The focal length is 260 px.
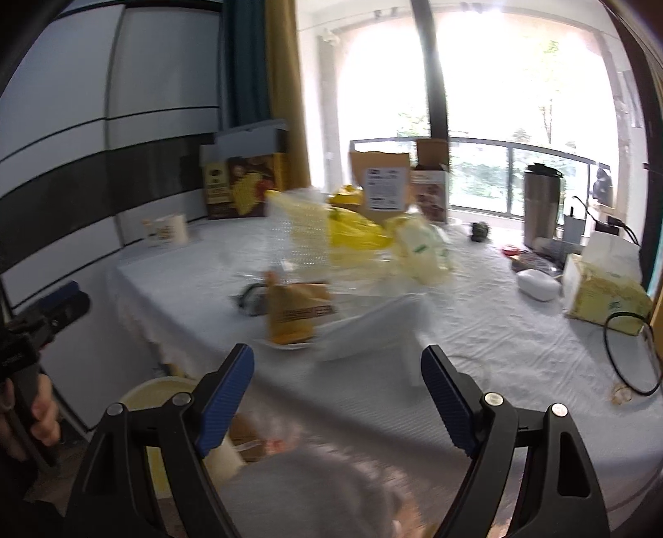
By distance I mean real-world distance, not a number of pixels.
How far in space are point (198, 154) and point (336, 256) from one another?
0.952 m

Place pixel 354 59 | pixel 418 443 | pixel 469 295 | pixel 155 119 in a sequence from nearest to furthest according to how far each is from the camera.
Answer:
pixel 418 443 < pixel 469 295 < pixel 155 119 < pixel 354 59

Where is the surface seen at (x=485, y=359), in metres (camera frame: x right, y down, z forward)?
(0.130, 0.075, 0.178)

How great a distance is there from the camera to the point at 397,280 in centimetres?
32.8

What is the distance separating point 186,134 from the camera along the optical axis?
2.762ft

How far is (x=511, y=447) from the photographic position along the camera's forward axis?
1.71 inches

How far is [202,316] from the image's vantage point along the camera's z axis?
291 mm

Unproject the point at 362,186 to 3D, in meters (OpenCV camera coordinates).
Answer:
(0.070, -0.187, 0.559)

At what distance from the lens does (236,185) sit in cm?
83.4

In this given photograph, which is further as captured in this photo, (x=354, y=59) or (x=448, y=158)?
(x=354, y=59)

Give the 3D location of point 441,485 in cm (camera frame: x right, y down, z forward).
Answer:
(7.5, 14.9, 11.6)

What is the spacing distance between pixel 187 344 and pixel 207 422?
0.830 ft

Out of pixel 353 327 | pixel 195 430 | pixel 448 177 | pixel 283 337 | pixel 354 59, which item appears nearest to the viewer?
pixel 195 430

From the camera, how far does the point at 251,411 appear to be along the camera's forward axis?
0.729ft

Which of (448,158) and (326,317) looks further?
(448,158)

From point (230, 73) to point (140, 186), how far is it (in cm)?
62.1

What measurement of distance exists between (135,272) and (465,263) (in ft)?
2.205

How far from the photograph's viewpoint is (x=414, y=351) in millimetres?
179

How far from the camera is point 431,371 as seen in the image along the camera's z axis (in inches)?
3.88

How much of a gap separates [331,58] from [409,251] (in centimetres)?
264.8

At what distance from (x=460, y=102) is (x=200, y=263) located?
2.404 meters

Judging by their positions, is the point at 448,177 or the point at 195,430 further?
the point at 448,177

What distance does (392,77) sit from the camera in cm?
192.0
